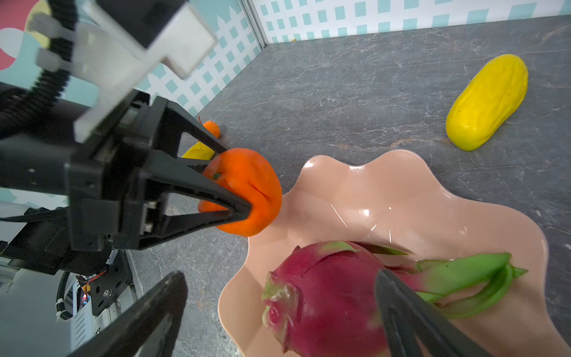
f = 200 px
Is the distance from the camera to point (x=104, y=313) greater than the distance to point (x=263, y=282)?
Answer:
yes
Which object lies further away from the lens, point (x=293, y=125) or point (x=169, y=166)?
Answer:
point (x=293, y=125)
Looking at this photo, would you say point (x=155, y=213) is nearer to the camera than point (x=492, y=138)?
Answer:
yes
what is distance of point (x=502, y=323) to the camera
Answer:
0.136 meters
